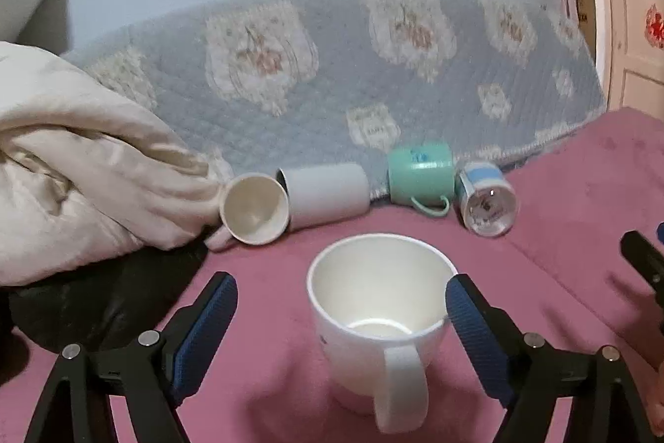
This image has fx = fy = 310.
[request] Would sliding the cream mug at pixel (254, 207) a little leftward in the image bring it nearer to the blue-and-white cup at pixel (486, 202)?
[reply] no
[request] Would a stick that only spans the distance from the camera to the white mug at pixel (380, 309) be long enough to touch the cream mug at pixel (254, 207) from the camera?
[reply] no
[request] To move the blue-and-white cup at pixel (486, 202) toward the middle of the image, do I slide it left or right?
[reply] left
[request] With one ping from a sonar on the camera, would it pick up the echo off the green mug at pixel (419, 175) after the one off the white mug at pixel (380, 309)?
[reply] yes
